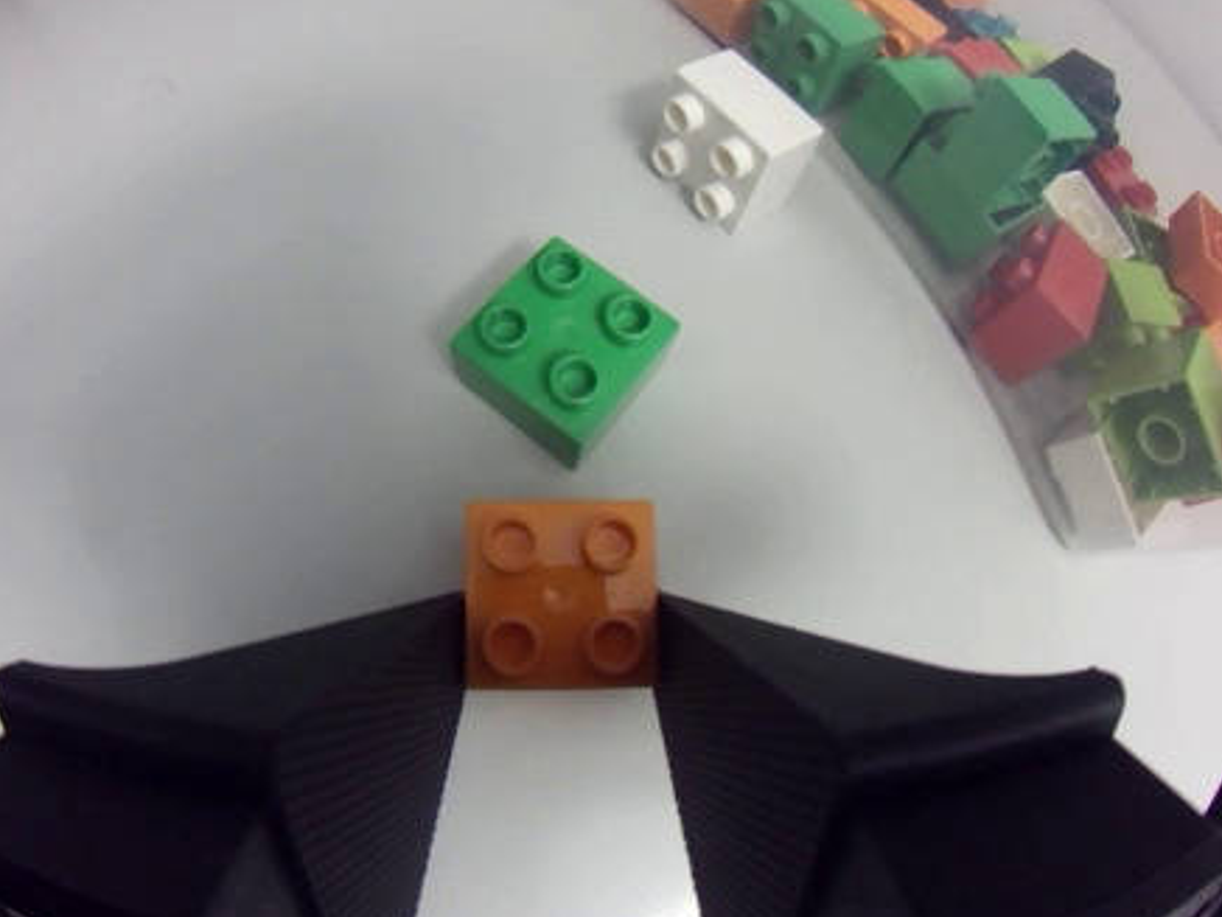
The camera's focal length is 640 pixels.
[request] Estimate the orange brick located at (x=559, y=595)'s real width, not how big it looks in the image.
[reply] around 2.9 cm
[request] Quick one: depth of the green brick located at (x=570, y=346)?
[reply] around 11.6 cm
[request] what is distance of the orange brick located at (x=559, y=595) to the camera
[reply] around 9.4 cm
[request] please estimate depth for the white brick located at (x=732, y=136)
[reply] around 12.4 cm
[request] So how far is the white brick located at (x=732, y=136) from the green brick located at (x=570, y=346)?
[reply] around 6.0 cm
